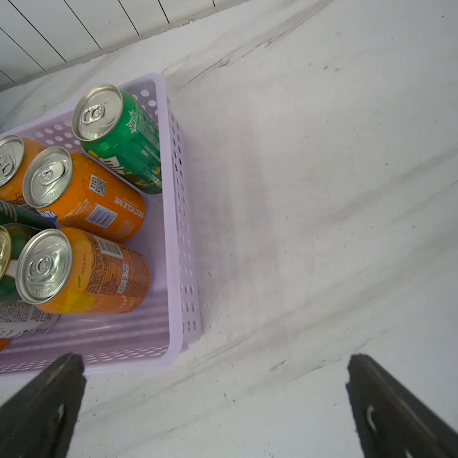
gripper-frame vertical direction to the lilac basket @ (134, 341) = down
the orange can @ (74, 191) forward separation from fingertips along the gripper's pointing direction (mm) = 154
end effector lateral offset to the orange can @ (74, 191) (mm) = left by 122
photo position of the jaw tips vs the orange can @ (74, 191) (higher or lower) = lower
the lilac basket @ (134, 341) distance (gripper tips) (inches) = 9
